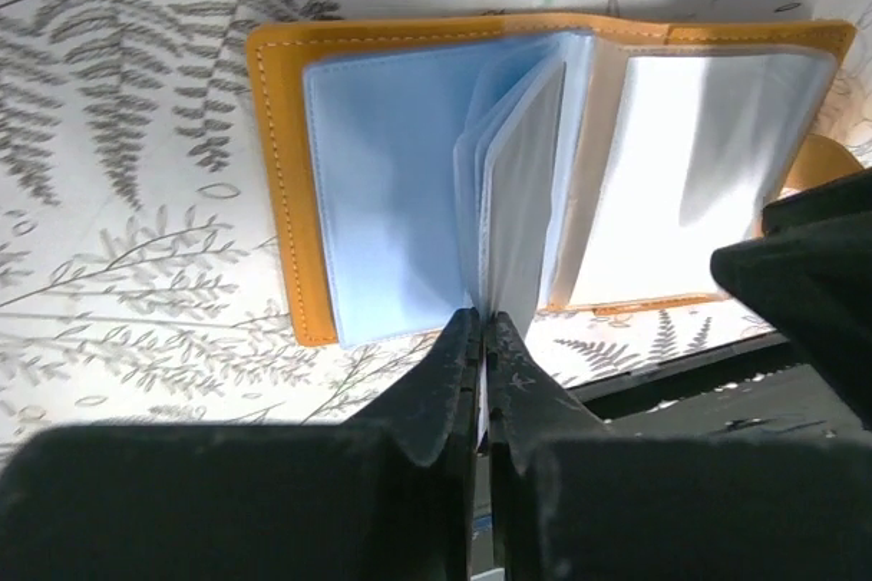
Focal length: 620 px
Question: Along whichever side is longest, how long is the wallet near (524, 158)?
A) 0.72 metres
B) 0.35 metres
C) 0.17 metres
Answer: C) 0.17 metres

